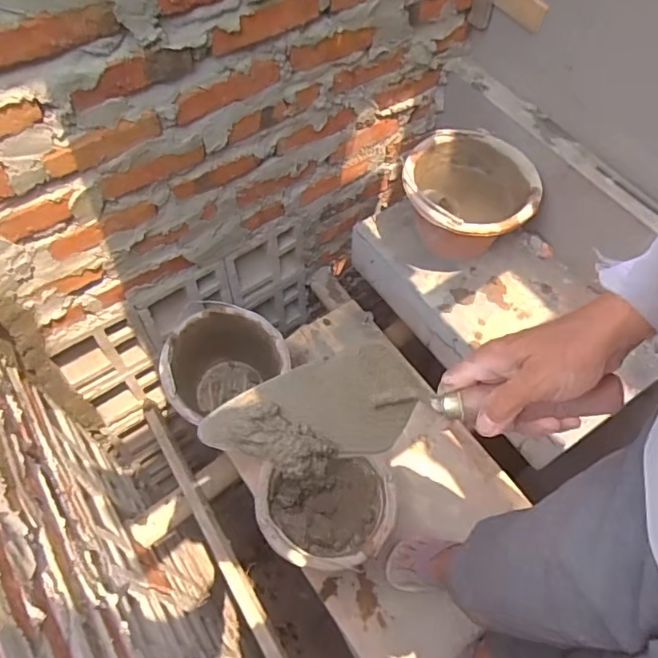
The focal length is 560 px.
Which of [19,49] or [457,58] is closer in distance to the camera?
[19,49]

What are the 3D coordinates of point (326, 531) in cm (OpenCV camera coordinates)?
(-0.3, 35.0, 96.1)

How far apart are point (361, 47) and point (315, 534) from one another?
2.726 feet

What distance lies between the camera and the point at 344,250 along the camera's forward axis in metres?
1.372

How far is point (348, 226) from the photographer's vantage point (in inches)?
51.28

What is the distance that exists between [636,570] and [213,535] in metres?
0.903

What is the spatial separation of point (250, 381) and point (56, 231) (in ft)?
1.711

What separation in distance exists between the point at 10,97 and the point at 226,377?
0.697m

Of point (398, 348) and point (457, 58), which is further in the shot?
point (398, 348)

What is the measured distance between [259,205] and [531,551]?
2.554 feet

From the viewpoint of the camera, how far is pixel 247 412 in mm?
424

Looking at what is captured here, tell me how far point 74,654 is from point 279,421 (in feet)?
1.099

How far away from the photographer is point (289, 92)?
2.988 feet

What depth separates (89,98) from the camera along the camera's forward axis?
2.363 feet

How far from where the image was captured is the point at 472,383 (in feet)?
1.353

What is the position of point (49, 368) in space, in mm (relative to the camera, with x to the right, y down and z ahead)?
(-522, 74, 1037)

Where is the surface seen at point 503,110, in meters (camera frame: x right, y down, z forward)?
(0.329, -0.413, 1.048)

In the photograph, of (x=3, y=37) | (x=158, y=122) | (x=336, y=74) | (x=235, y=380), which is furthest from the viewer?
(x=235, y=380)

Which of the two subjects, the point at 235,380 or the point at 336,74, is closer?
the point at 336,74

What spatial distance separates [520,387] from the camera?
37.6 centimetres

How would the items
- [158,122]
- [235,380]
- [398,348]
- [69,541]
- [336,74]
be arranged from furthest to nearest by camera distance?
[398,348] → [235,380] → [336,74] → [158,122] → [69,541]

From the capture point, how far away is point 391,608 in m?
1.046

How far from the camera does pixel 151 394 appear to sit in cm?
132.3
